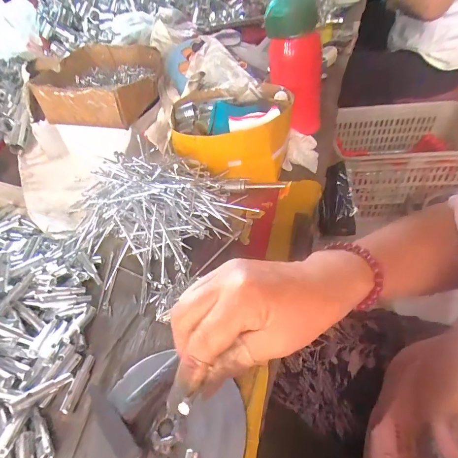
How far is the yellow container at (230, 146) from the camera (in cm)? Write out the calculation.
Opposite edges: (171, 132), (289, 132)
Actual size ≈ 18.0 cm
Size in pixels = 289 - 171 = 118 px
Focal length ≈ 310 px
Distance from the camera = focal length · actual size / size in pixels = 310 · 18.0 / 118 = 47.3 cm
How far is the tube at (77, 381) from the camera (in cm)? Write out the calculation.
Opposite edges: (91, 355), (64, 414)
Actual size ≈ 6.2 cm
Size in pixels = √((91 - 64)² + (414 - 355)²) = 65 px
Distance from the camera = focal length · actual size / size in pixels = 310 · 6.2 / 65 = 29.6 cm
